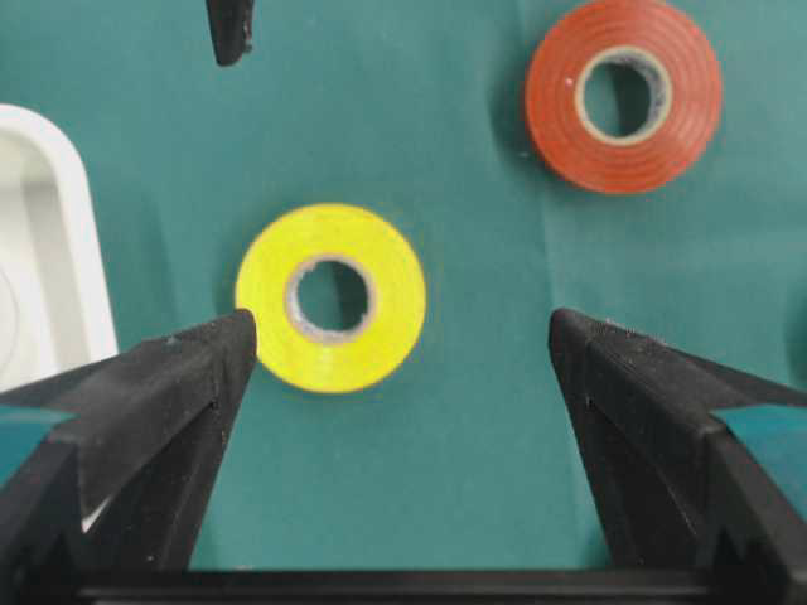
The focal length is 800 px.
To fit around the pale cardboard core at x=325, y=337, the fingers should spread 3.7 cm.
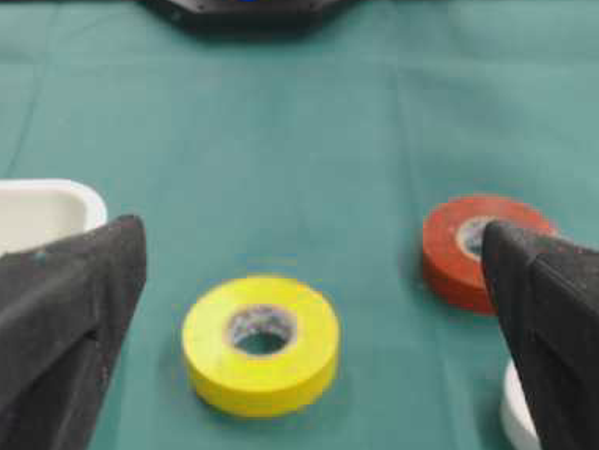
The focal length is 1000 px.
To fit around the yellow roll, the fingers should spread 7.3 cm.
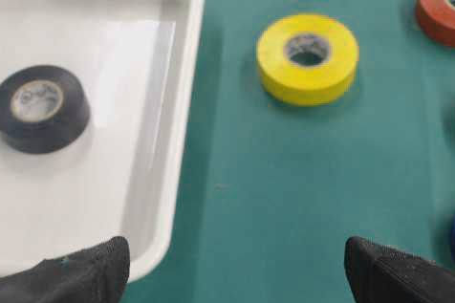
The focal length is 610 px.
To fit around the black tape roll at x=40, y=112, the fingers should spread 6.4 cm.
